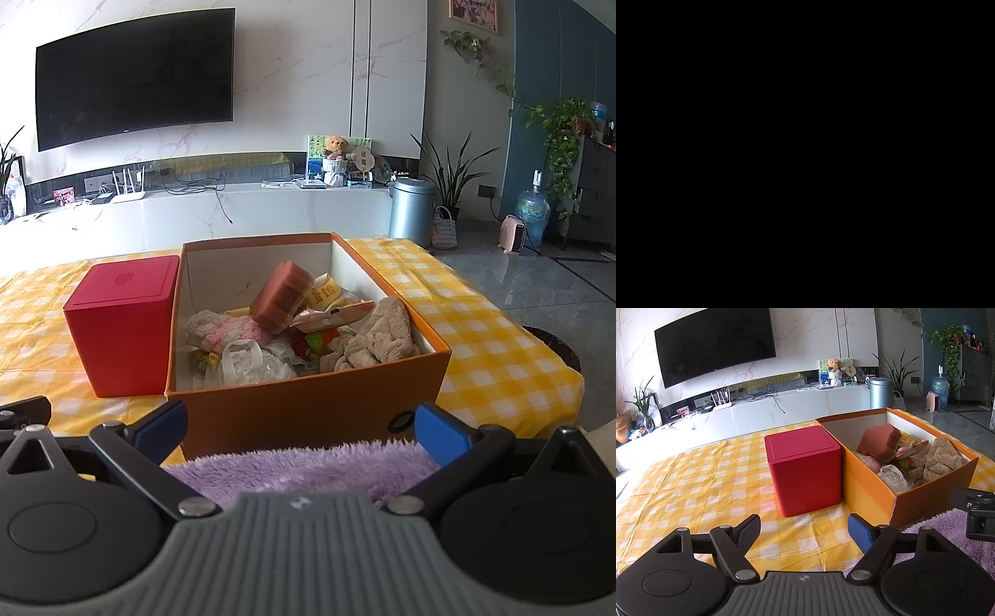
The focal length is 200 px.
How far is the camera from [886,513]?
0.228m

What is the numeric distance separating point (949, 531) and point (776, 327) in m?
2.102

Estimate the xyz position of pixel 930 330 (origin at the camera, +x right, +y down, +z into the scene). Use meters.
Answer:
(1.708, -1.823, 1.831)

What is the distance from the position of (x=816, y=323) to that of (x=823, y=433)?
6.314ft

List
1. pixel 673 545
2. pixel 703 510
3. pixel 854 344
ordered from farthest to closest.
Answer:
pixel 854 344 > pixel 703 510 > pixel 673 545

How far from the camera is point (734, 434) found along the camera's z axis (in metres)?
1.845

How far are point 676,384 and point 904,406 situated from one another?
2487mm

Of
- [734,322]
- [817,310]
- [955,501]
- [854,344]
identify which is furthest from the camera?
[854,344]

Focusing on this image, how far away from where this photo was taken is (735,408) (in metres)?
1.742

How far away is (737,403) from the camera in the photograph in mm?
1778

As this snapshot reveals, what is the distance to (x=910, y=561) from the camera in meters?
0.061

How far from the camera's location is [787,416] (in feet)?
6.192

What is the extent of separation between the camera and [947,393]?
6.819 ft

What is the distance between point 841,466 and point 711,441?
5.920 ft

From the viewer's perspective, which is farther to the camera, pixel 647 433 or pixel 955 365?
pixel 955 365

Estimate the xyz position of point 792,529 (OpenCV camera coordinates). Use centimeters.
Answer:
(-2.2, 11.5, 32.7)

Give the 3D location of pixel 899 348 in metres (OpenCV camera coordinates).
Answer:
(1.169, -1.436, 1.977)

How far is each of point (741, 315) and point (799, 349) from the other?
0.711 meters

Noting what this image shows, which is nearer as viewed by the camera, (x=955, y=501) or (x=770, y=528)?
(x=955, y=501)

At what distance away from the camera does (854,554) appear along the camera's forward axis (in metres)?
0.268

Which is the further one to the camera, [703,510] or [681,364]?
[681,364]

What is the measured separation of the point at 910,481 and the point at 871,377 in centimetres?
195.3

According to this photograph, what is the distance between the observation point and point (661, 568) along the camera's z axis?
0.050m
